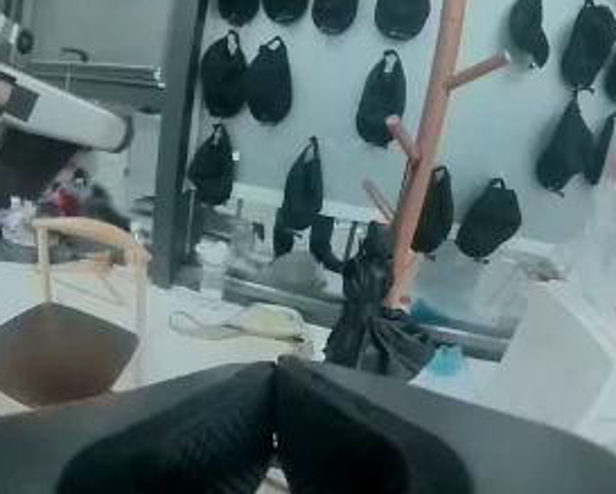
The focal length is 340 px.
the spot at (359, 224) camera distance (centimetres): 118
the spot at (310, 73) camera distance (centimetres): 95
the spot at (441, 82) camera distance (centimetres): 42
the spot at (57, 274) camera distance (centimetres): 104
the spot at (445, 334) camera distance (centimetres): 118
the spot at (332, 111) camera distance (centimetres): 98
